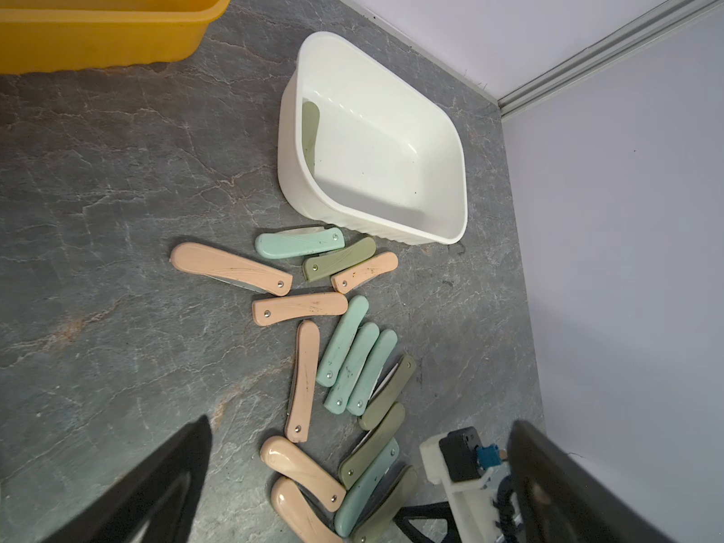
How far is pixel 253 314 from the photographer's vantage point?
260 mm

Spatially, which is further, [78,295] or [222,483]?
[222,483]

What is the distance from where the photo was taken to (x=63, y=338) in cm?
18.4

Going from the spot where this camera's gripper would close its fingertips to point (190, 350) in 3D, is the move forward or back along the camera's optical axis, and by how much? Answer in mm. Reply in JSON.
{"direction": "forward", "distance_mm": 134}

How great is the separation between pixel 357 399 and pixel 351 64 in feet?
1.066

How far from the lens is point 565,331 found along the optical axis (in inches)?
24.28

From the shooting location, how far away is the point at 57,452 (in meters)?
0.177

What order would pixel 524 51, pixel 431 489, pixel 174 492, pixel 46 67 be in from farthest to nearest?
pixel 524 51 → pixel 431 489 → pixel 46 67 → pixel 174 492

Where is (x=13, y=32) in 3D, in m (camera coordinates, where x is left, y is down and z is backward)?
(0.181, -0.116, -0.149)

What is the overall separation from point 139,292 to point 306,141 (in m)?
0.201

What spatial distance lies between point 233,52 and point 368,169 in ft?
0.592

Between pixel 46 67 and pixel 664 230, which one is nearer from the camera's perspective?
pixel 46 67

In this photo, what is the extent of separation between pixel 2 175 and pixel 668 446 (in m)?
0.854

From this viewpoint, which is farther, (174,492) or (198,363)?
(198,363)

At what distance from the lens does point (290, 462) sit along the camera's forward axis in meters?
0.259

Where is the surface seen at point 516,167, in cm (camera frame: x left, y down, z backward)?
(-34.1, -21.5, -68.9)

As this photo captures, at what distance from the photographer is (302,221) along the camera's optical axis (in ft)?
1.020

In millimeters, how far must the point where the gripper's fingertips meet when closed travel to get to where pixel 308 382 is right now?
194

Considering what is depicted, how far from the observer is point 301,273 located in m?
0.301

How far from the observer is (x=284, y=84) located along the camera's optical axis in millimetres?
318

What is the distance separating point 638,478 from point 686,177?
0.480 metres

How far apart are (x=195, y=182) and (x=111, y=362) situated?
13.9 cm

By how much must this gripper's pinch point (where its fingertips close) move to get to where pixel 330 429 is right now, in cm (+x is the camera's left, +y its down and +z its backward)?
(2.7, 9.6, -20.5)

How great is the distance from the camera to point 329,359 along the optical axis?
298mm

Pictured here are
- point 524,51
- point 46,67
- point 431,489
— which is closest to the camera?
point 46,67

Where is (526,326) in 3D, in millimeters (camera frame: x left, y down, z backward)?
(-322, 100, -616)

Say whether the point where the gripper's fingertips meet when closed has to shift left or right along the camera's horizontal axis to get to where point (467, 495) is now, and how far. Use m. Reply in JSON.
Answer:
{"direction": "right", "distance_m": 0.085}
